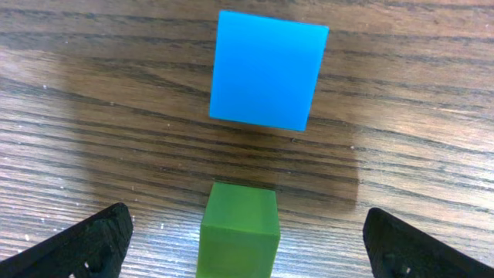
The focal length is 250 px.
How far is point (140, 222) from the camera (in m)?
0.111
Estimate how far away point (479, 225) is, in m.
0.107
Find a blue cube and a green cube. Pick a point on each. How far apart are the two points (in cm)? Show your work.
Blue cube: at (268, 69), depth ≈ 6.4 cm
Green cube: at (240, 227), depth ≈ 8.0 cm
Offset in the image plane ≈ 4.6 cm
Depth offset = 8.0 - 6.4 = 1.6 cm
Straight-line distance = √(offset in the image plane² + depth offset²) = √(4.6² + 1.6²) = 4.9 cm
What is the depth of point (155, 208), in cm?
10.8
